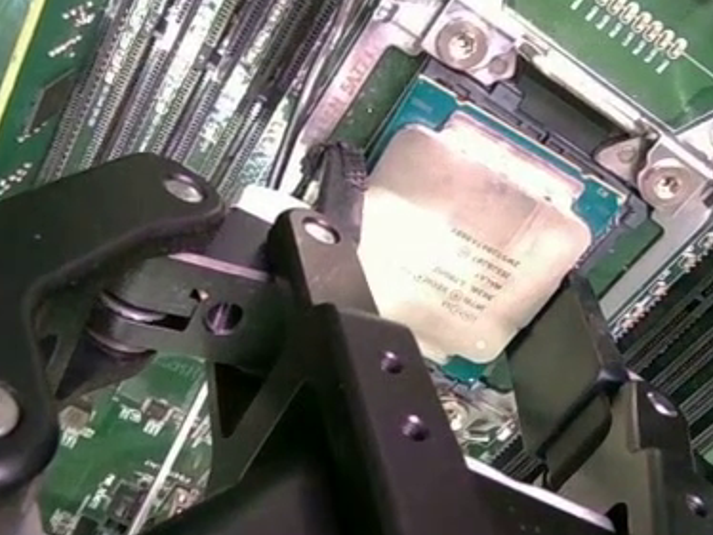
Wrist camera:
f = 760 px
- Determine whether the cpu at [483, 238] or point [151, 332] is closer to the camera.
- Point [151, 332].
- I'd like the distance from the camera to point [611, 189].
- 14.2 cm, roughly.
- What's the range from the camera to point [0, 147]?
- It's about 12.0 cm away.
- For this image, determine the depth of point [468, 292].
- Maybe 15.1 cm.
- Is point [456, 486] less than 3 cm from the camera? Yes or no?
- no
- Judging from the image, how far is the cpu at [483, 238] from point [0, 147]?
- My estimate is 8.4 cm.
